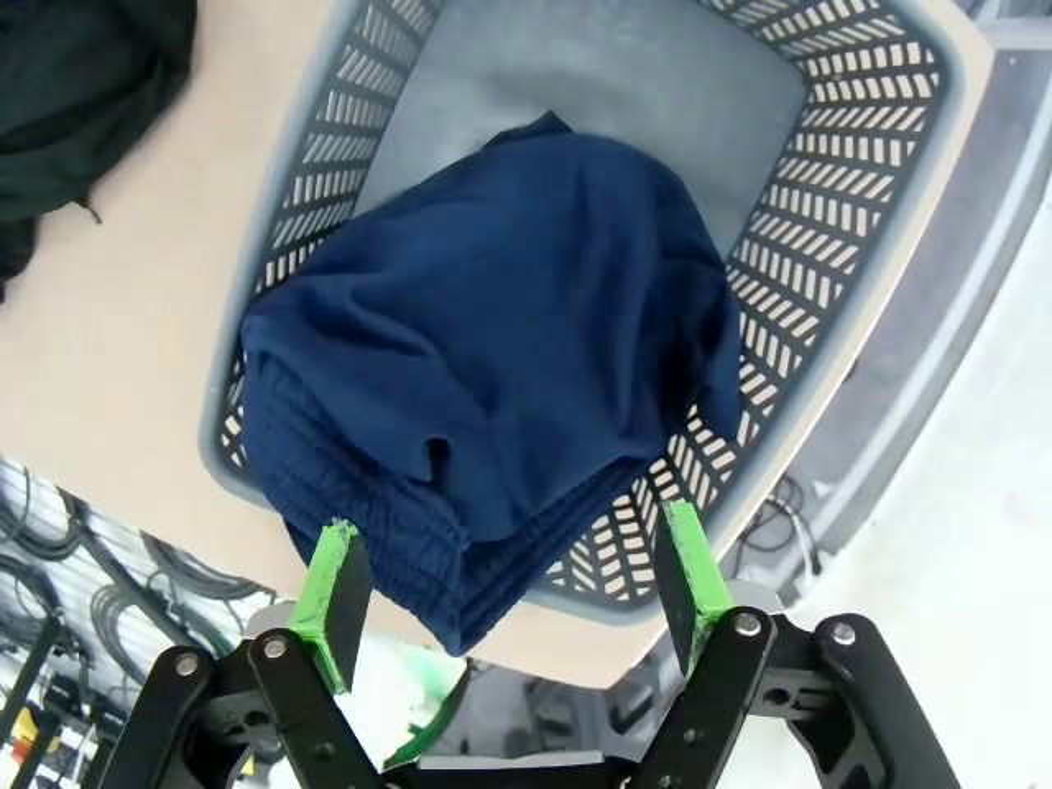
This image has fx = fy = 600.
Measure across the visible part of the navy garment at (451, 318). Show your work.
Actual span ≈ 16.7 cm
Edges: (368, 214), (606, 510)
Span in the image = √((606 − 368)² + (510 − 214)²) = 380 px
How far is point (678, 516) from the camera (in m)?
0.13
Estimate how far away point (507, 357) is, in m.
0.24
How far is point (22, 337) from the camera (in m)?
0.33
